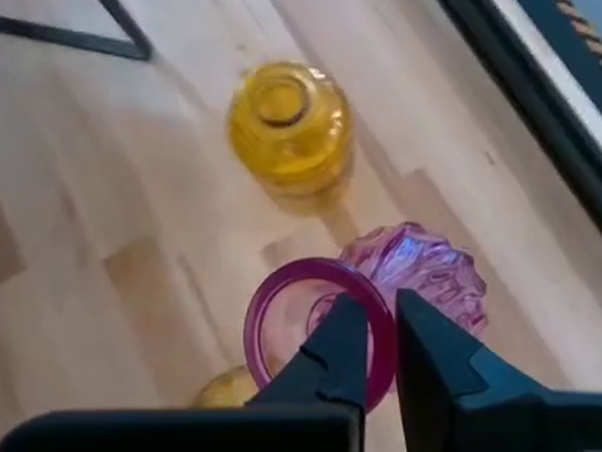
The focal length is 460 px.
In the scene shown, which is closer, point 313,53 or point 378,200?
point 378,200

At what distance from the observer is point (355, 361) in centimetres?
7.0

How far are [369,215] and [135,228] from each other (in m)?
0.149

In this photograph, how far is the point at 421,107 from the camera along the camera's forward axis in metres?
0.296

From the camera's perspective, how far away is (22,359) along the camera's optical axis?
295 mm

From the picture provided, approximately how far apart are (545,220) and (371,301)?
8.66 inches

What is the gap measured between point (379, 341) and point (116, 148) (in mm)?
276

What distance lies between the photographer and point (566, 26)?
11.53 inches

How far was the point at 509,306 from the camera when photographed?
0.868 feet

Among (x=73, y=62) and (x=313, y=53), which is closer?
(x=313, y=53)

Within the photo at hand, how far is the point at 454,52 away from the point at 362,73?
2.44 inches

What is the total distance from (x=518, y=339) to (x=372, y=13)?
0.756 feet

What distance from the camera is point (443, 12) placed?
30.6 centimetres

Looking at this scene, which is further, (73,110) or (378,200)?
(73,110)

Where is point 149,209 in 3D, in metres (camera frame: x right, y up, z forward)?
(-0.096, 0.010, 0.305)

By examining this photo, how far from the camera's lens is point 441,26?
0.305 meters

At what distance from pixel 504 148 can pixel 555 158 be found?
0.031m

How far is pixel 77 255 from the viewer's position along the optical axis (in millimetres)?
305

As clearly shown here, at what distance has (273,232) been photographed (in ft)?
0.958

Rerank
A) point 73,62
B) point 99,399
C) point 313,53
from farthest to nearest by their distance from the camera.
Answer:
point 73,62 → point 313,53 → point 99,399

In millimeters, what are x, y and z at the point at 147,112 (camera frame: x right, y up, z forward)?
(-102, 76, 320)

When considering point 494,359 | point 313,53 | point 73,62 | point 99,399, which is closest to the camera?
point 494,359

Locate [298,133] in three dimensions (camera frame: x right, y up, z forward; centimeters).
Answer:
(-0.1, 4.0, 20.3)
